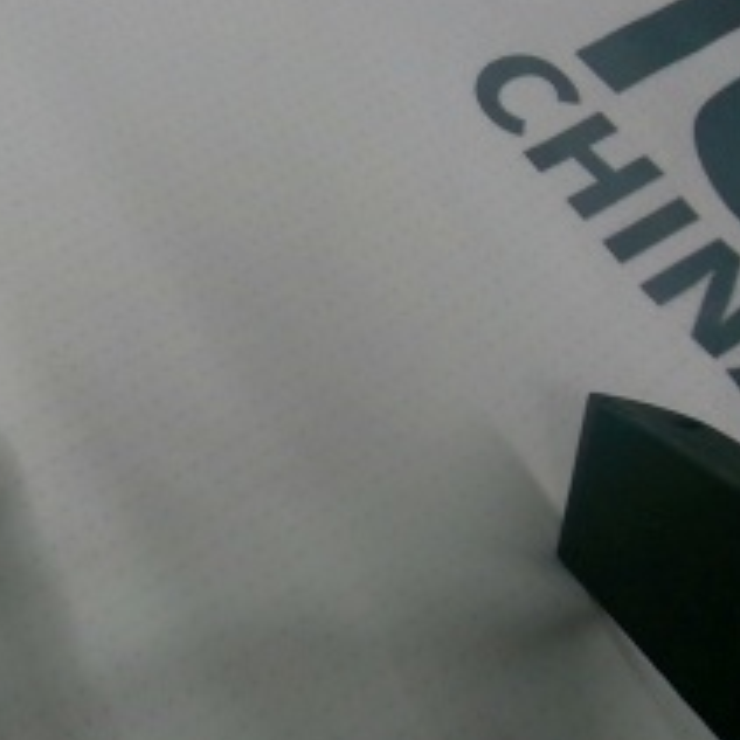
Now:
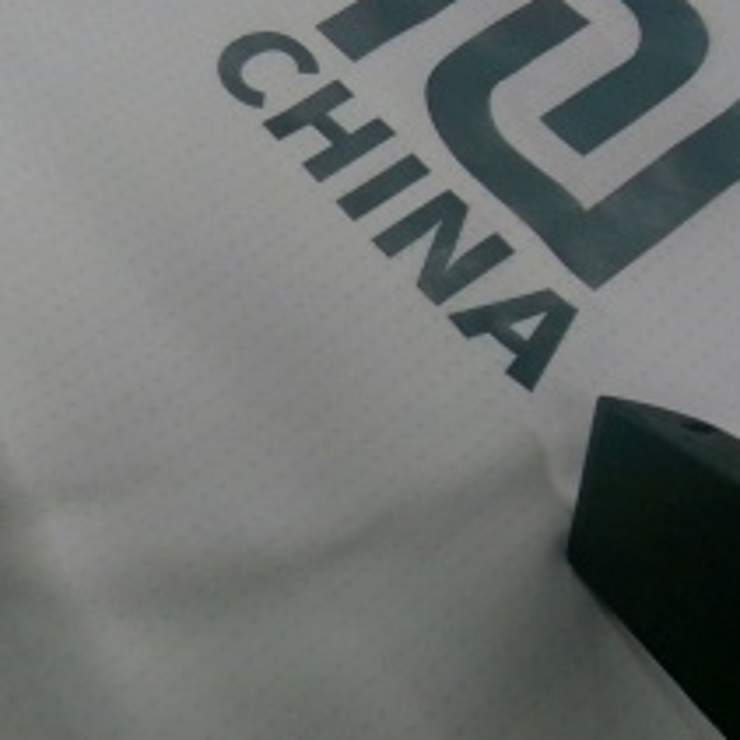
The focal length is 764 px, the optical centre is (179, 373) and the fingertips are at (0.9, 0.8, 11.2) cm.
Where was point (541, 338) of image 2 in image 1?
out of view
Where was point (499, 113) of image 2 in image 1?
out of view
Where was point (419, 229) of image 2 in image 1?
[689, 278]
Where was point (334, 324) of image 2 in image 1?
[606, 372]
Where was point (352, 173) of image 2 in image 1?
[618, 213]
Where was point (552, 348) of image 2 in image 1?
out of view
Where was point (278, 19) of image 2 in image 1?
[536, 42]
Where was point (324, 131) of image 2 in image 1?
[588, 166]
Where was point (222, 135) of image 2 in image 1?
[481, 161]
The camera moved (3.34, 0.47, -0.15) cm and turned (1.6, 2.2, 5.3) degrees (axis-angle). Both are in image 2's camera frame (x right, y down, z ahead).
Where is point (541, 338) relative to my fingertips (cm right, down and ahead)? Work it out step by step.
Match in image 1: out of view, so can't triangulate
Estimated depth ≈ 12.0 cm
Right of the camera = (x − centre x) × depth / focal length = (541 − 179) × 12.0 / 764 = 5.7 cm
Down from the camera = (y − centre y) × depth / focal length = (338 − 373) × 12.0 / 764 = -0.5 cm
From the fingertips = (right, down, depth) − fingertips = (5.7, -0.5, 12.0) − (0.9, 0.8, 11.2) = (4.8, -1.3, 0.8) cm
Between the fingers? maybe
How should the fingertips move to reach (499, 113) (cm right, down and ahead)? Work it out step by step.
Match in image 1: out of view, so can't triangulate
Estimated depth ≈ 13.5 cm
Right of the camera = (x − centre x) × depth / focal length = (499 − 179) × 13.5 / 764 = 5.7 cm
Down from the camera = (y − centre y) × depth / focal length = (113 − 373) × 13.5 / 764 = -4.6 cm
From the fingertips = (right, down, depth) − fingertips = (5.7, -4.6, 13.5) − (0.9, 0.8, 11.2) = (4.8, -5.4, 2.3) cm
Between the fingers? no
